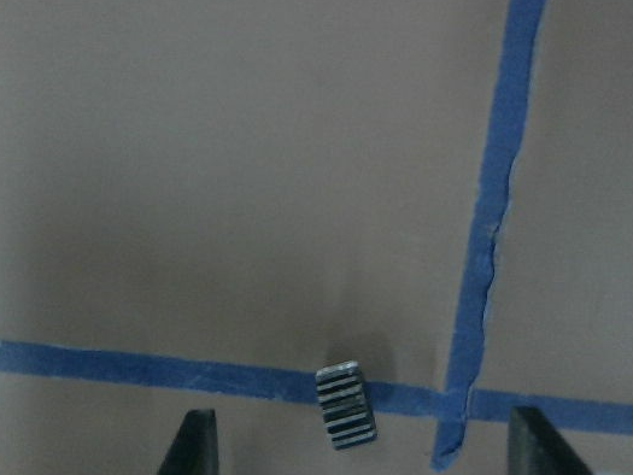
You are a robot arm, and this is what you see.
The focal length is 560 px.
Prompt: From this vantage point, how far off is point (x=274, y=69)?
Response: 14.7 centimeters

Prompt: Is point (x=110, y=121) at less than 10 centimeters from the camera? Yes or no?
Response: no

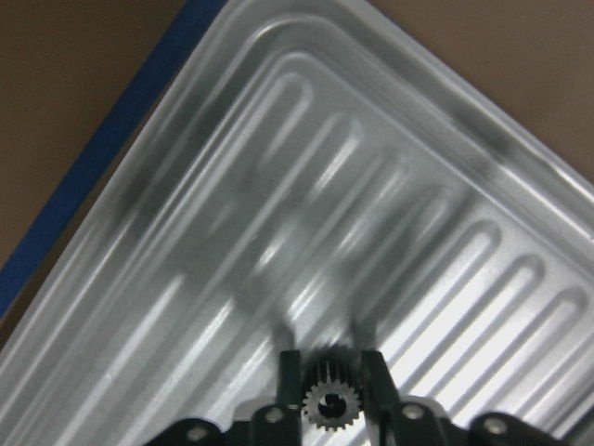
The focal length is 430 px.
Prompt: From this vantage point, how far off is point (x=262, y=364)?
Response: 15.9 centimeters

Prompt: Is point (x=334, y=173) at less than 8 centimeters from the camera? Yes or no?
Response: no

